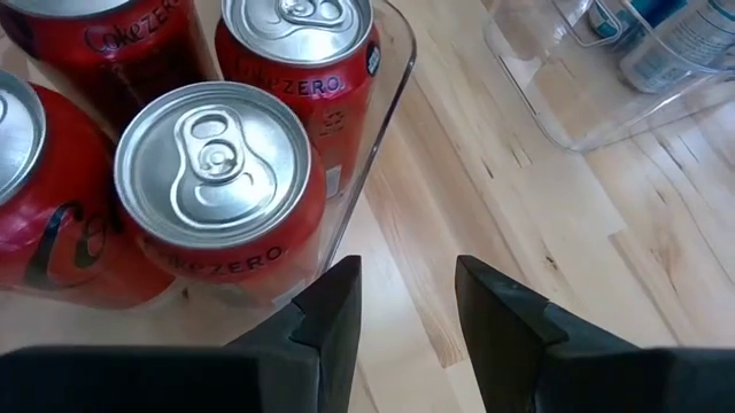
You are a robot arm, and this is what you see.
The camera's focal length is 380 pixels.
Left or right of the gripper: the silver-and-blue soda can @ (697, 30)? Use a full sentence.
In the photo, the silver-and-blue soda can @ (697, 30) is found to the right of the gripper.
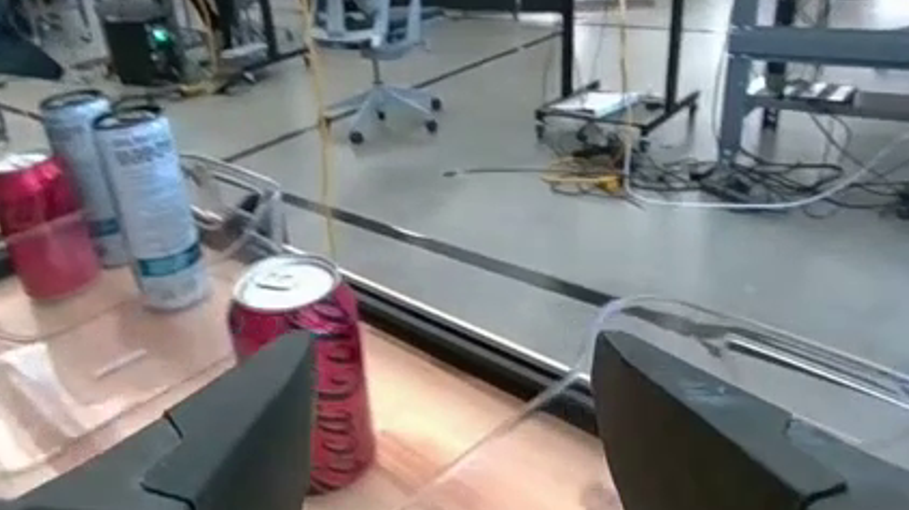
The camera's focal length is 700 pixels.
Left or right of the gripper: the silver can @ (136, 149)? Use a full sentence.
In the photo, the silver can @ (136, 149) is found to the left of the gripper.
